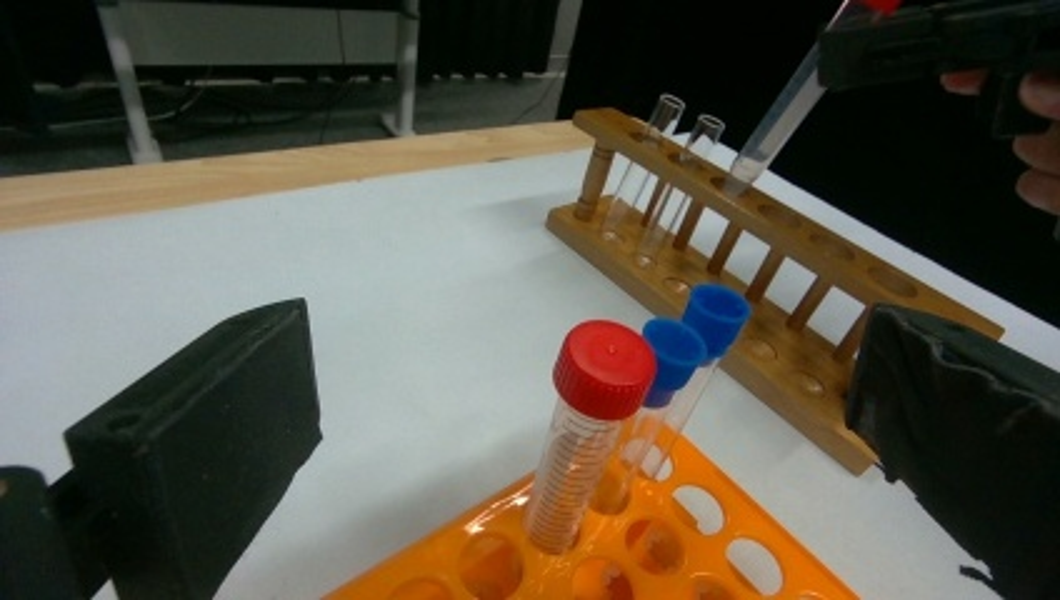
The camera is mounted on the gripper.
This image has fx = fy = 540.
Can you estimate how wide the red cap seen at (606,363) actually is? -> A grasp on the red cap seen at (606,363) requires a jaw opening of about 2.0 centimeters.
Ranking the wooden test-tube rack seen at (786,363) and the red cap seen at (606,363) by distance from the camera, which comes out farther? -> For the wooden test-tube rack seen at (786,363) versus the red cap seen at (606,363), the deeper object is the wooden test-tube rack.
